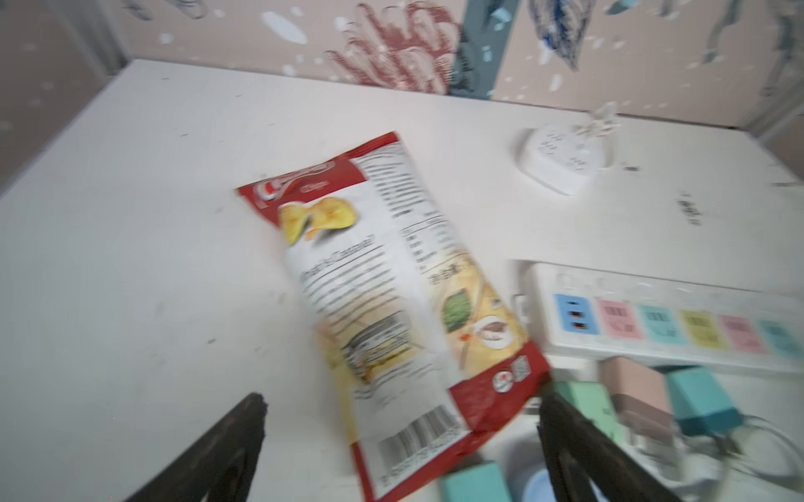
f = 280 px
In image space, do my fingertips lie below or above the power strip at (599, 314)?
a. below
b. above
a.
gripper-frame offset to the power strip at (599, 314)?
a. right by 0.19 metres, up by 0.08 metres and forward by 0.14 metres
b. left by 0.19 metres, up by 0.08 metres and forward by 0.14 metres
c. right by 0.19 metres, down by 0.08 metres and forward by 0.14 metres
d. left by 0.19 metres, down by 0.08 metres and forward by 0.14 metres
c.
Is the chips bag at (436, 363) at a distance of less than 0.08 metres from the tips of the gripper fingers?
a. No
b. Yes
a.
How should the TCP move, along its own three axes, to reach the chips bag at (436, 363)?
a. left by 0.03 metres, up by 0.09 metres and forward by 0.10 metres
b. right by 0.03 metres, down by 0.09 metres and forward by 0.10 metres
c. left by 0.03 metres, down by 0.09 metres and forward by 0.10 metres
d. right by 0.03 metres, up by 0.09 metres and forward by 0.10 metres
b.
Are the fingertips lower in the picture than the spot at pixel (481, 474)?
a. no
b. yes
a.
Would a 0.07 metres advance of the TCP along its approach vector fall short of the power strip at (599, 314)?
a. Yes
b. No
a.
